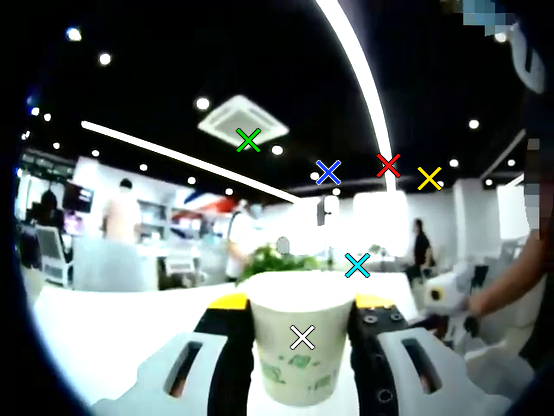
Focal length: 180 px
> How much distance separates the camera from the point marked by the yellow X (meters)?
roughly 3.81 metres
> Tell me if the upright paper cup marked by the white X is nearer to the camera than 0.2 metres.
yes
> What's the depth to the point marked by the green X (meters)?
roughly 2.50 metres
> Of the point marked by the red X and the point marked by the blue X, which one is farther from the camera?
the point marked by the blue X
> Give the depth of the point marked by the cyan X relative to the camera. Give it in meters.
roughly 3.11 metres
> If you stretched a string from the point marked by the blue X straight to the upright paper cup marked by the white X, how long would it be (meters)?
roughly 4.77 metres
